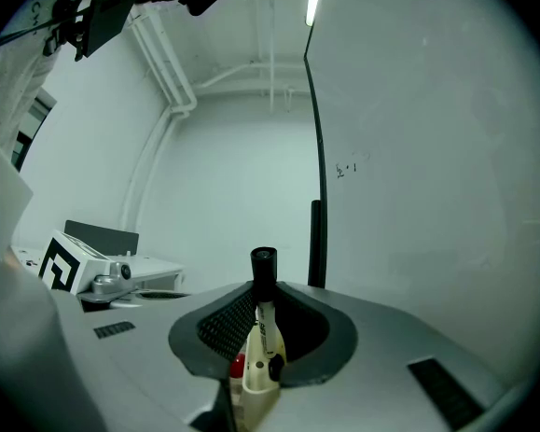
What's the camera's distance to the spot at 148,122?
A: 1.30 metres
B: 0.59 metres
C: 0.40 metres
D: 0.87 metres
A: 1.30 metres
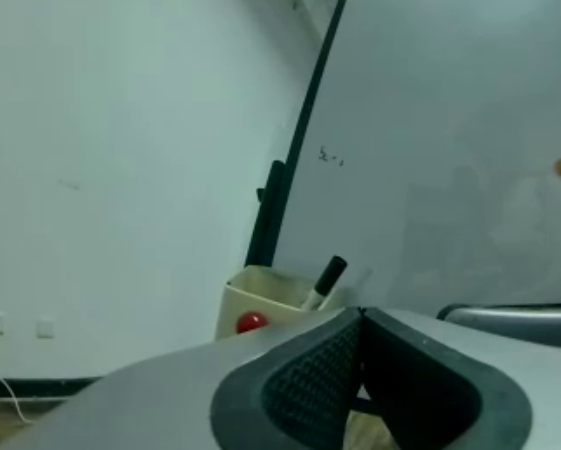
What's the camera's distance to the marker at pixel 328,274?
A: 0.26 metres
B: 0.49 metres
A: 0.26 metres
